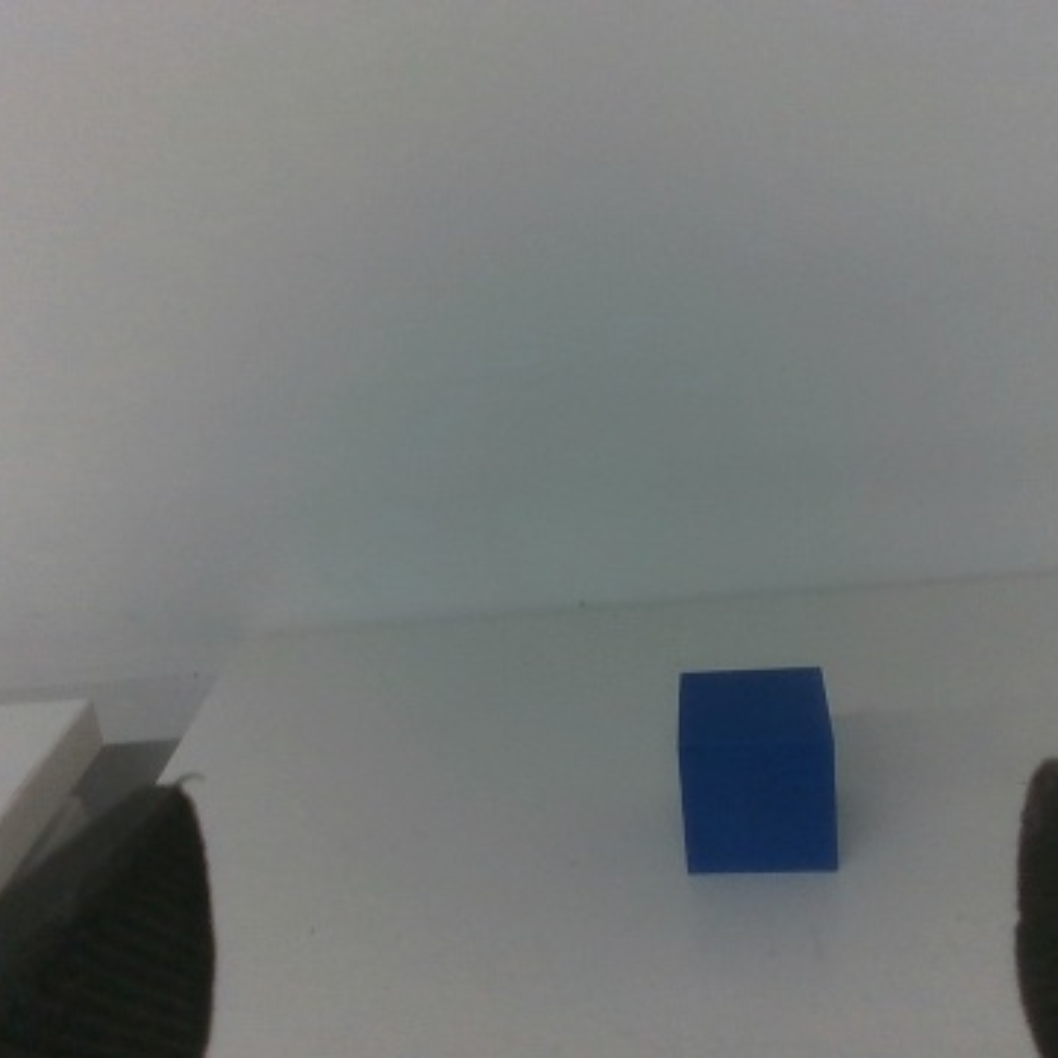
### Let's figure out how wide the blue cube is.
4.9 centimetres

### Camera distance of the blue cube?
44.2 centimetres

